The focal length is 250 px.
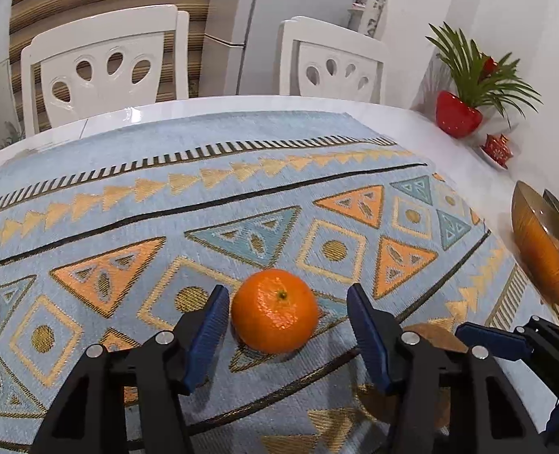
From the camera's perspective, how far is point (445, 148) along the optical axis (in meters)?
0.467

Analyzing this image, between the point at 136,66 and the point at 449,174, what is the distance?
0.624 metres

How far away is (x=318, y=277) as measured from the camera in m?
0.155

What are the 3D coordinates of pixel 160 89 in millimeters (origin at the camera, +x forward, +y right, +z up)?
(1241, -728, 834)

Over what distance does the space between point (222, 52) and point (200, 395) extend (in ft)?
3.646

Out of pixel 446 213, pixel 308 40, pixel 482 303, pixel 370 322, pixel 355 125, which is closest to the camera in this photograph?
pixel 370 322

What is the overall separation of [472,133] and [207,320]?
36.15 inches

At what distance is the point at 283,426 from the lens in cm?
9.2

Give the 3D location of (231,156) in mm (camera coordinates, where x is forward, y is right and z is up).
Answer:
(220, -44, 64)

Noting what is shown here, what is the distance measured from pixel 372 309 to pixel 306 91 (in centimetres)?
55.8

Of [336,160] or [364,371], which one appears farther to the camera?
[336,160]

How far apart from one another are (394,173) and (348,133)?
10.7cm

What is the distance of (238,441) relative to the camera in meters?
0.084

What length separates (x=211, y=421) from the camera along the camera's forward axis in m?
0.088

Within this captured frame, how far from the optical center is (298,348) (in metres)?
0.113

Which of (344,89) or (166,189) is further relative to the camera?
(344,89)

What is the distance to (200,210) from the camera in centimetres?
16.8

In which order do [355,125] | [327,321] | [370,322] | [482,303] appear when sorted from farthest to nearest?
1. [355,125]
2. [482,303]
3. [327,321]
4. [370,322]

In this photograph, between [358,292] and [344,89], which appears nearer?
[358,292]

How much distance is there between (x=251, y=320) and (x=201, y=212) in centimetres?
9.1

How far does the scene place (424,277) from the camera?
172 millimetres

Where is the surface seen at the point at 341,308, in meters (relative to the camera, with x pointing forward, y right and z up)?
(0.144, 0.038, -0.050)

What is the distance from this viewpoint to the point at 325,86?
0.545 m
